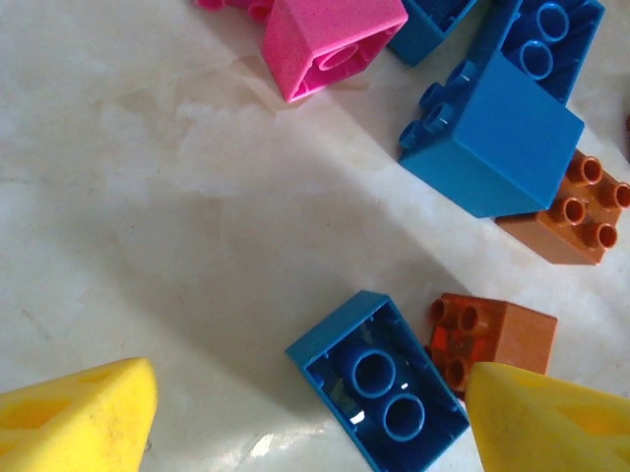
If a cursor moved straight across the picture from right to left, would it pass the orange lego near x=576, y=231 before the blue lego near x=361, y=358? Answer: Yes.
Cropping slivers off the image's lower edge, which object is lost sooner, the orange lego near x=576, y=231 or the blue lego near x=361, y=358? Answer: The blue lego.
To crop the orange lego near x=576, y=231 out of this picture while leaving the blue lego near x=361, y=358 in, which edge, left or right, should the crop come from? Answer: Right.
